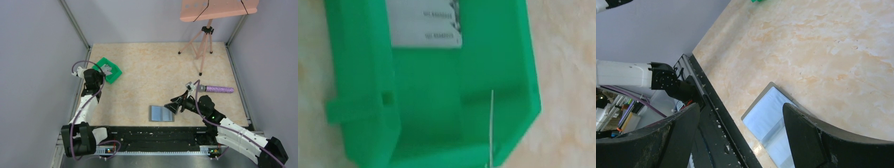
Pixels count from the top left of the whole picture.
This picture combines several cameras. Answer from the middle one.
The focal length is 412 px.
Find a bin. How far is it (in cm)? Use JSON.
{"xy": [365, 98], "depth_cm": 21.5}
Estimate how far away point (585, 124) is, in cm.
45.4
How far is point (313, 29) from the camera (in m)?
0.262
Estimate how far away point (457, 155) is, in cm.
28.0
